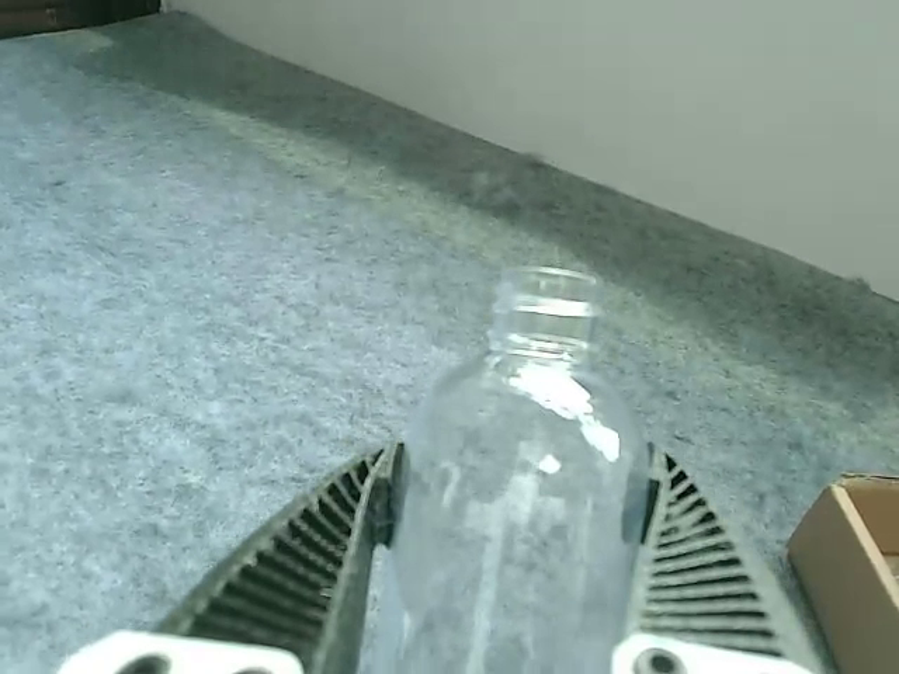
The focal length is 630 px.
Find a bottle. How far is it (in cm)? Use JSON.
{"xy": [523, 483], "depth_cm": 10.3}
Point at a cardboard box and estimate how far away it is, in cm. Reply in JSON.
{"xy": [844, 544], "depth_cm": 21.6}
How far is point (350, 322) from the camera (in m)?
0.325
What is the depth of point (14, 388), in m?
0.266
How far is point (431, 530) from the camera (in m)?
0.109
